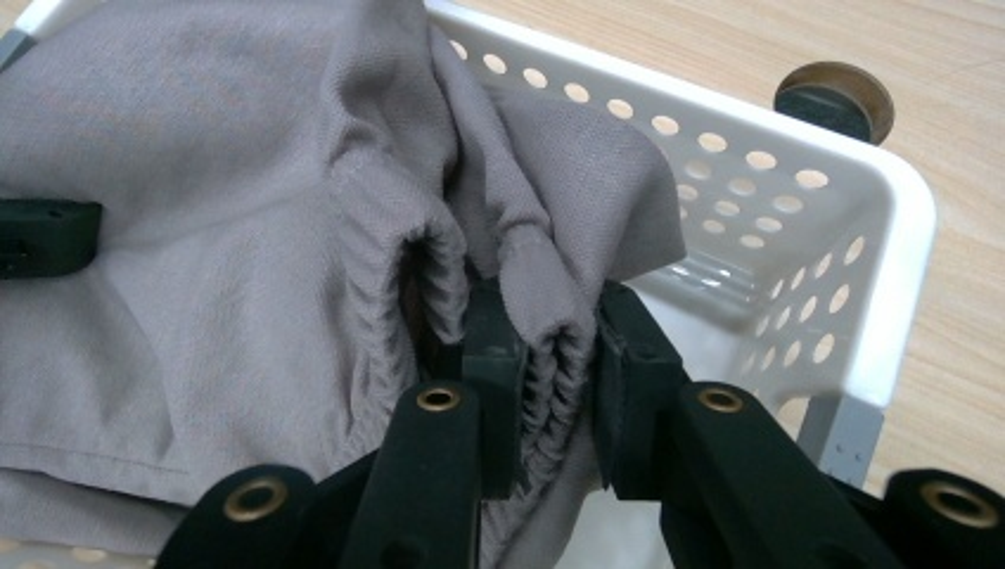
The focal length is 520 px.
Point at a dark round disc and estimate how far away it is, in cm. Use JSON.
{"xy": [833, 100], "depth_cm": 23.5}
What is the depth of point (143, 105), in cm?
14.4
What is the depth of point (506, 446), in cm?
7.6
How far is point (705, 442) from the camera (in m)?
0.063
